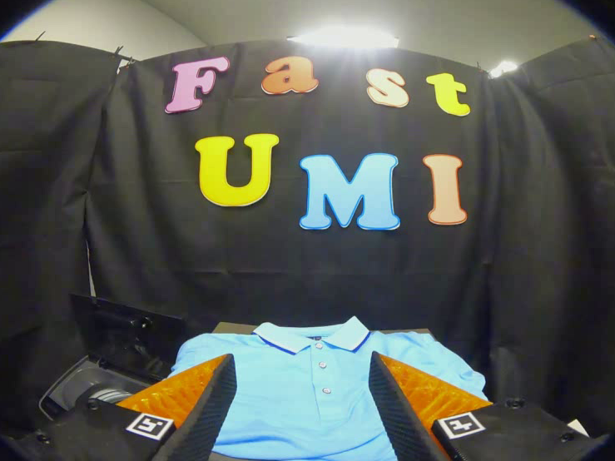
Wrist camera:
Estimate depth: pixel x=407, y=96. ~0.914 meters
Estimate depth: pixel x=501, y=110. ~0.768 meters
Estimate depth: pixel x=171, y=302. ~0.933 meters
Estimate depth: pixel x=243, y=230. ~0.972 meters
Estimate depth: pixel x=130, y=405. ~0.068 meters
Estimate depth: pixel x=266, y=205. ~0.971 meters
